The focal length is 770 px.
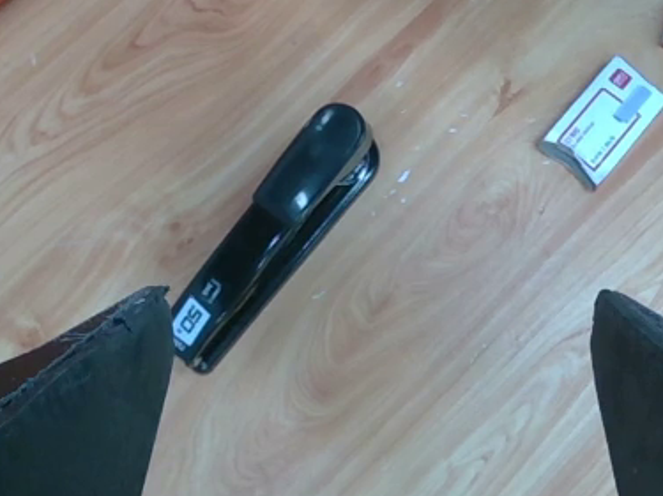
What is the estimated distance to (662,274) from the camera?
15.67 inches

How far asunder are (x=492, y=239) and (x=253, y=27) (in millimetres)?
181

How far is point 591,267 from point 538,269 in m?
0.029

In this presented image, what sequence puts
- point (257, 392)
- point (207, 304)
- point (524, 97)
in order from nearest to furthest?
point (207, 304) < point (257, 392) < point (524, 97)

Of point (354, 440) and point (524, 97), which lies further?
point (524, 97)

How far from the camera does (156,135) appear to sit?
1.400 ft

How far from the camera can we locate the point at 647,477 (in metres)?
0.115

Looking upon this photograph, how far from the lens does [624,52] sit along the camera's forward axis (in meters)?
0.424

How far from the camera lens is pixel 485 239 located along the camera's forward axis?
407mm

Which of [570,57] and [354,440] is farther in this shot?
[570,57]

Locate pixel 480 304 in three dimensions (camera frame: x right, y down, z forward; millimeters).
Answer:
(78, 30, 400)

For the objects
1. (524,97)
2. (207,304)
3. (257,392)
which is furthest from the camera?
(524,97)

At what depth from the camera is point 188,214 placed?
0.417 metres

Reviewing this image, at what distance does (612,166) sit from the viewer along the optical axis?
0.399 m

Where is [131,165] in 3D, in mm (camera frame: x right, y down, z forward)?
(-108, -46, 424)

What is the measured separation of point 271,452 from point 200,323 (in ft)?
0.254

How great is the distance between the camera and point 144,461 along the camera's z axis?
137mm

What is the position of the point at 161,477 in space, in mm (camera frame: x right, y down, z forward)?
(-83, 114, 390)

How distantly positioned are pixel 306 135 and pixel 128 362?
0.247 metres

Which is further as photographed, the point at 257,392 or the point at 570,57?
the point at 570,57

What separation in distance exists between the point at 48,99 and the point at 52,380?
0.369 m

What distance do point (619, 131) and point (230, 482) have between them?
10.76 inches

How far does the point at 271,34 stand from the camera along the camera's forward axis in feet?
1.430
